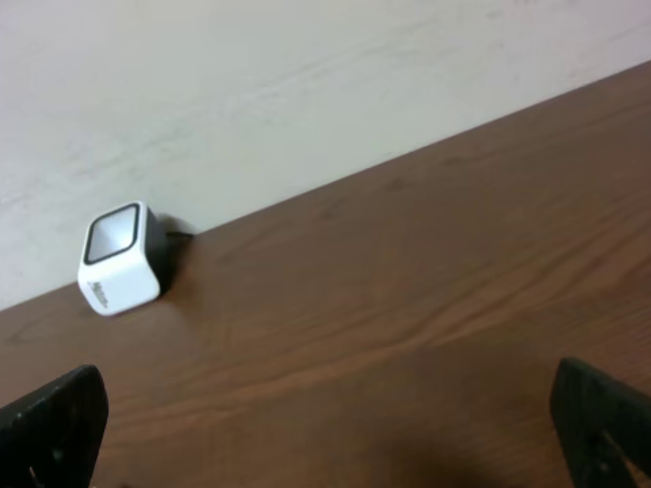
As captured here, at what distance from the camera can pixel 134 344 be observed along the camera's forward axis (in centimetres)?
45.5

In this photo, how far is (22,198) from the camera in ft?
1.94

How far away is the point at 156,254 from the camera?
0.54m

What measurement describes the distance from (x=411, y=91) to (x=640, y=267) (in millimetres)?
354

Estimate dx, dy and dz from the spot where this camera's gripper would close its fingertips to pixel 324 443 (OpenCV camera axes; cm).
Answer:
(0.0, 9.3, 18.6)

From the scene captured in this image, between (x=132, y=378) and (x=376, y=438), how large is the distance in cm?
25.3

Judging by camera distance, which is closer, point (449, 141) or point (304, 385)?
point (304, 385)

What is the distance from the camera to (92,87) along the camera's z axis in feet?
1.74

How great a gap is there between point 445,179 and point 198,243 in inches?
13.19

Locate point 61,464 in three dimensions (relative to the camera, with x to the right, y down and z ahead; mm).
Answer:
(-48, 40, 79)

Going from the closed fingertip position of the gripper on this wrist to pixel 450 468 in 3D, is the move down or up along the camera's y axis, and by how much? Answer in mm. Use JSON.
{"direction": "down", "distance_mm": 89}

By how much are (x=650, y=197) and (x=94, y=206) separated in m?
0.64

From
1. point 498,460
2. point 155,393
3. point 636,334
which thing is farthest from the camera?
point 155,393

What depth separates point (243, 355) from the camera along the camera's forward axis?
14.92 inches

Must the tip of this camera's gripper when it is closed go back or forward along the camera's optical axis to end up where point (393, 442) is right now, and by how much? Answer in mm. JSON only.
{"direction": "forward", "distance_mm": 170}

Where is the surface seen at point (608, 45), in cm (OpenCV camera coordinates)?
(36.2, -25.5, 55.9)

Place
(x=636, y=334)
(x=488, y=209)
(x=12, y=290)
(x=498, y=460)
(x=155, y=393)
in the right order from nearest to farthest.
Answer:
(x=498, y=460) < (x=636, y=334) < (x=155, y=393) < (x=488, y=209) < (x=12, y=290)

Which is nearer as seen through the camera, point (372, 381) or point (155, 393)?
point (372, 381)

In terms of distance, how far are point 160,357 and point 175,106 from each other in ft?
1.02

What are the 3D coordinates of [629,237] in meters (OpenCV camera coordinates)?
(0.230, -0.005, 0.331)

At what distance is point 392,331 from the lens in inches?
13.38

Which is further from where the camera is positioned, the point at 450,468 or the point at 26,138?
the point at 26,138

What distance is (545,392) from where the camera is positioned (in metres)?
0.26

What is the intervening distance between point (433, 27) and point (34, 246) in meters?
0.62

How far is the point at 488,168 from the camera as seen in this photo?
0.49 metres

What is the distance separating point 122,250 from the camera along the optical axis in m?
0.50

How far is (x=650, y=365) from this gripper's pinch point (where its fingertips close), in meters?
0.24
